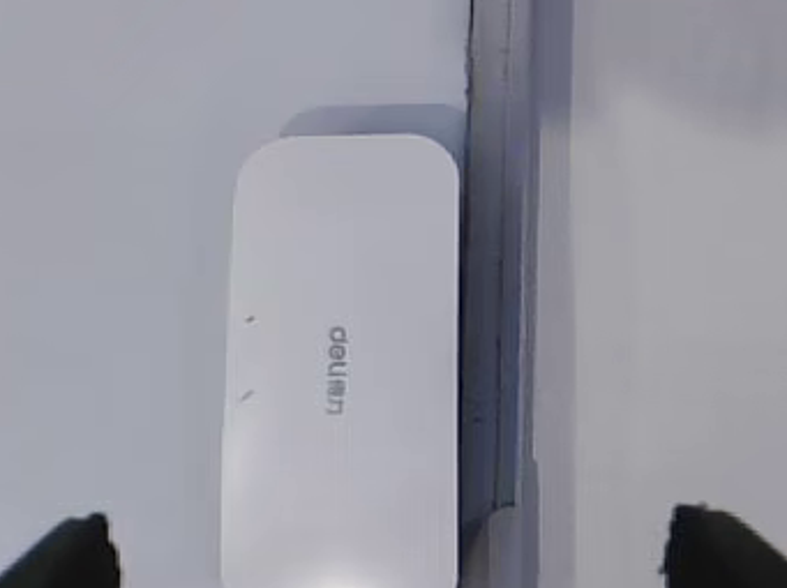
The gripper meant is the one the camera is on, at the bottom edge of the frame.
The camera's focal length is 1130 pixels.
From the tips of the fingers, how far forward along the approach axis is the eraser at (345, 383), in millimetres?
161 mm

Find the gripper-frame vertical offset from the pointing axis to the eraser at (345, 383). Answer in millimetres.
down: 55 mm

